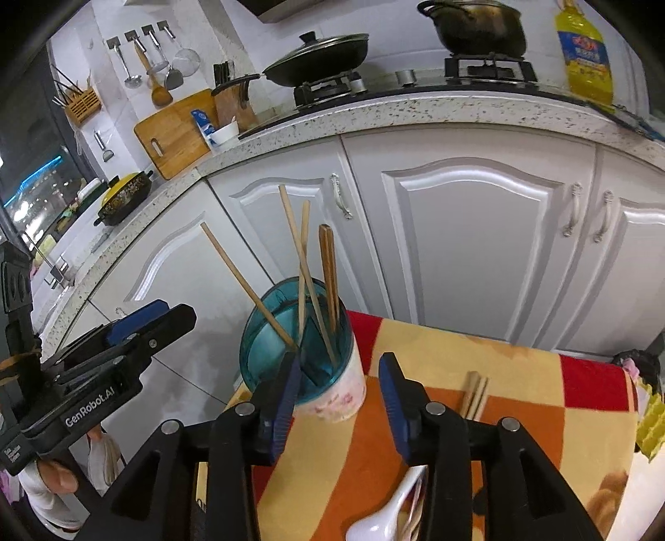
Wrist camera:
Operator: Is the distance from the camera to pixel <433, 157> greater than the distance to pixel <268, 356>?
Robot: Yes.
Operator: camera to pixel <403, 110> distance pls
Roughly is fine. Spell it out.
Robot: Twenty-nine centimetres.
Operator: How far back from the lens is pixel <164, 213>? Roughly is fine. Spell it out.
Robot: Fifty-three centimetres.
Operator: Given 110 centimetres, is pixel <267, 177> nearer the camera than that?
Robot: Yes.
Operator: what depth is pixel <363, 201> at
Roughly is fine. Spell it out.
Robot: Forty-nine centimetres.
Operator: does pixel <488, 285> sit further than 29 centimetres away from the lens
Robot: Yes.
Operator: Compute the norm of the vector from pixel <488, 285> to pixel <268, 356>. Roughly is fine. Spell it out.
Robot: Forty-eight centimetres.
